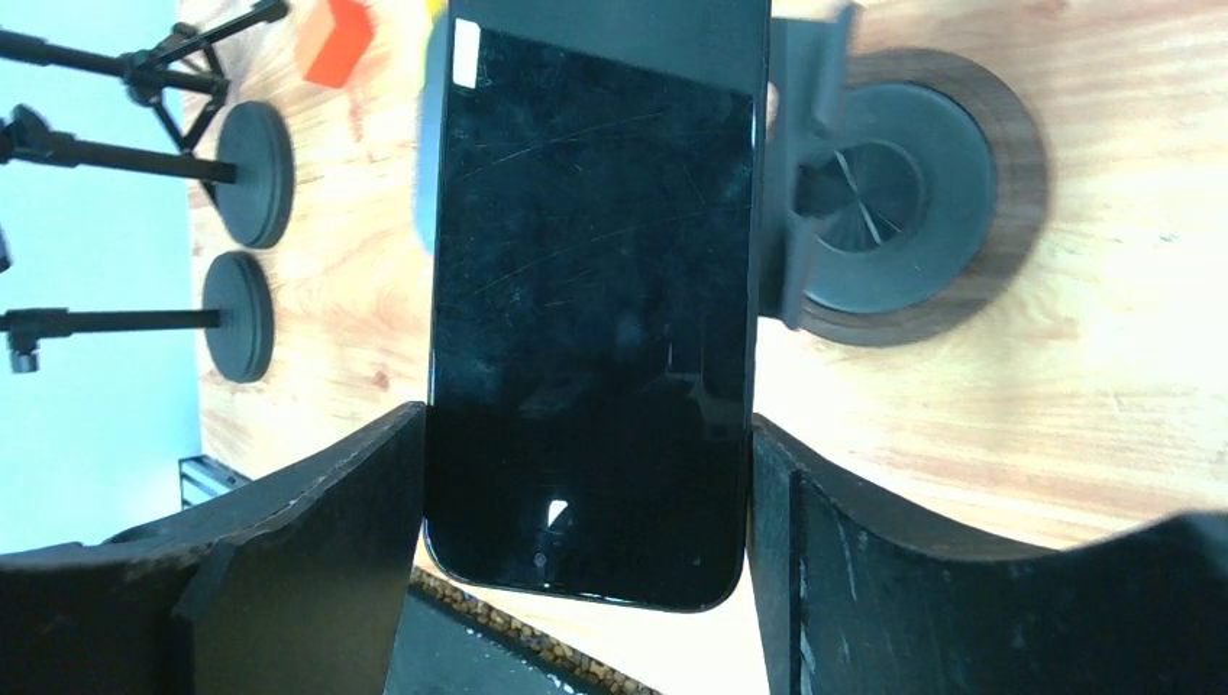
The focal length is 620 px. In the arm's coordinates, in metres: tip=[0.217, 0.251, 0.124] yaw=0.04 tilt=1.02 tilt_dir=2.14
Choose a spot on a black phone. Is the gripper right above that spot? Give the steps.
Black phone: pixel (594, 312)
Going straight down, the gripper lands at: (583, 419)
Error right in the picture ≈ 0.019 m
Error up in the picture ≈ 0.025 m
Picture right, in the arm's axes = (cos(yaw), sin(yaw)) = (cos(0.04), sin(0.04)) = (0.999, 0.040)
Picture up, in the arm's axes = (-sin(yaw), cos(yaw)) = (-0.040, 0.999)
Move = error right × picture right + error up × picture up = 0.019 × (0.999, 0.040) + 0.025 × (-0.040, 0.999) = (0.018, 0.026) m
Target = tip + move = (0.217, 0.251) + (0.018, 0.026) = (0.235, 0.277) m
Distance to move = √(0.018² + 0.026²) = 0.032 m
Lined up (within 0.02 m)? 0.032 ≥ 0.02, so no
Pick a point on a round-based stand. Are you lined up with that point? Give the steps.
Round-based stand: pixel (254, 201)
Going straight down, the gripper lands at: (583, 419)
Error right in the picture ≈ -0.405 m
Error up in the picture ≈ 0.112 m
Picture right, in the arm's axes = (cos(yaw), sin(yaw)) = (cos(0.04), sin(0.04)) = (0.999, 0.040)
Picture up, in the arm's axes = (-sin(yaw), cos(yaw)) = (-0.040, 0.999)
Move = error right × picture right + error up × picture up = -0.405 × (0.999, 0.040) + 0.112 × (-0.040, 0.999) = (-0.409, 0.096) m
Target = tip + move = (0.217, 0.251) + (-0.409, 0.096) = (-0.192, 0.347) m
Distance to move = √((-0.409)² + 0.096²) = 0.420 m
Lined up (within 0.02 m)? 0.420 ≥ 0.02, so no
